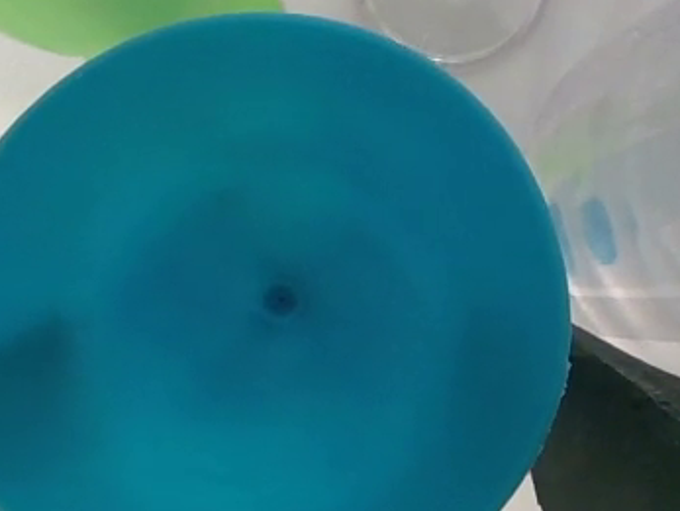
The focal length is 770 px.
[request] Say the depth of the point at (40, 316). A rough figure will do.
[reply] 11 centimeters
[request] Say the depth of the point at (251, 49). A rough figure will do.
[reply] 11 centimeters
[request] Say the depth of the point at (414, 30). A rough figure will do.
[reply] 27 centimeters
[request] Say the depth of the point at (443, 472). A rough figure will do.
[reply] 11 centimeters
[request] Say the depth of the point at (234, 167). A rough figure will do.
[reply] 12 centimeters
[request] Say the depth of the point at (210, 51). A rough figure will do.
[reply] 10 centimeters
